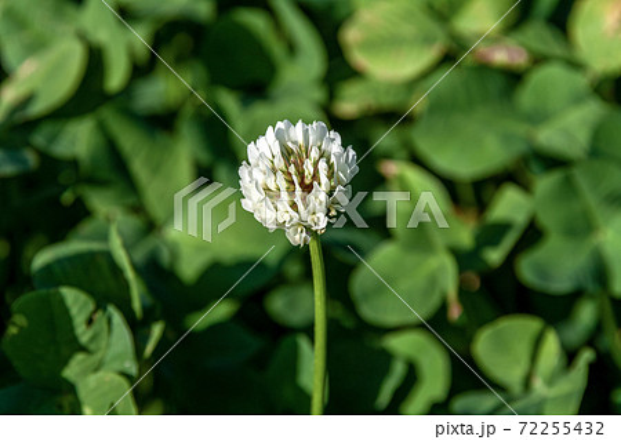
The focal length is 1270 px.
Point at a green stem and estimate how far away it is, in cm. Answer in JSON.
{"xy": [319, 326], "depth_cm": 20.1}
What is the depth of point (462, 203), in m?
0.288
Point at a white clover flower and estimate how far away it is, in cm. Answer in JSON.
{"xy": [297, 178], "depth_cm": 19.3}
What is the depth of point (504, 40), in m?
0.284
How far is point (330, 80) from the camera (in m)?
0.293
